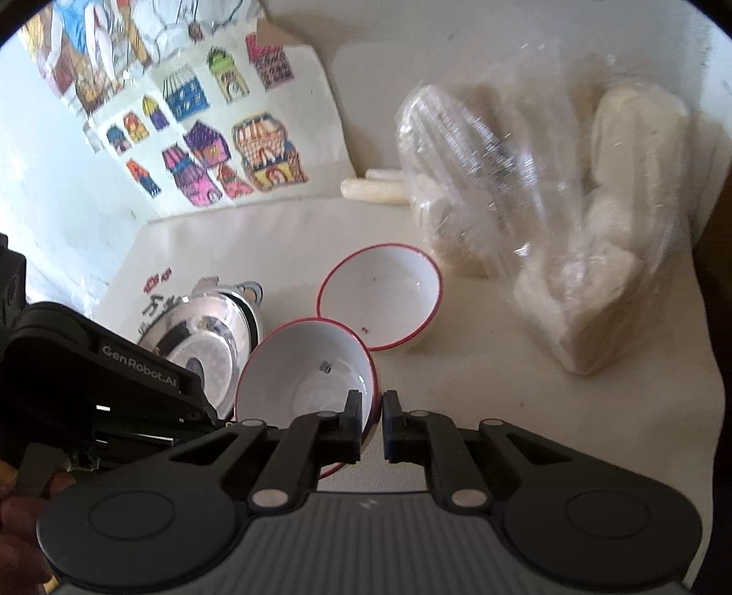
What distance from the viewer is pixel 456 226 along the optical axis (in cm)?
23.1

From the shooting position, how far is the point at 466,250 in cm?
24.4

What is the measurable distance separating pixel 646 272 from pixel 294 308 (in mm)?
276

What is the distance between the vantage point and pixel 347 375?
0.586ft

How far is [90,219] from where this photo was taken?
0.547 m

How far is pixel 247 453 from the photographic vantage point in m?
0.074

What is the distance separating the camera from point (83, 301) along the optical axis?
40.65 inches

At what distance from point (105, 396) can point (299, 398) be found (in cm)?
10.9

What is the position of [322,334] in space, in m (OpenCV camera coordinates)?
(-0.026, 0.008, 0.182)

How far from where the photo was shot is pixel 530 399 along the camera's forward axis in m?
0.202

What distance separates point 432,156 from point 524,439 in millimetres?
180

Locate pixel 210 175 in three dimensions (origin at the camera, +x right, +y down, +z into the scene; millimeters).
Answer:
(-216, -195, 391)

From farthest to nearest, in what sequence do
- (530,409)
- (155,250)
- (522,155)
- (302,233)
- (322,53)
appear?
(155,250) → (302,233) → (322,53) → (530,409) → (522,155)

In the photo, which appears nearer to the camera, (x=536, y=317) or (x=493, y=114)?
(x=493, y=114)

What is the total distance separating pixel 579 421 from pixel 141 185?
63.8 cm

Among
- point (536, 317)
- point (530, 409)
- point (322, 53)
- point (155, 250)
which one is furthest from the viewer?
point (155, 250)

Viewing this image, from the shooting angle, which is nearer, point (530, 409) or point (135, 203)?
point (530, 409)

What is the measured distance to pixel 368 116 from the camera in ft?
0.925

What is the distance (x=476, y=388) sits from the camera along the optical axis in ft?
0.719

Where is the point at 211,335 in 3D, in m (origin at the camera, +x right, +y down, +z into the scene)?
(-0.152, 0.016, 0.298)

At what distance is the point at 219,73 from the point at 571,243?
35.0cm

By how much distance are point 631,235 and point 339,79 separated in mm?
267

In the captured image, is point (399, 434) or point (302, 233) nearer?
point (399, 434)
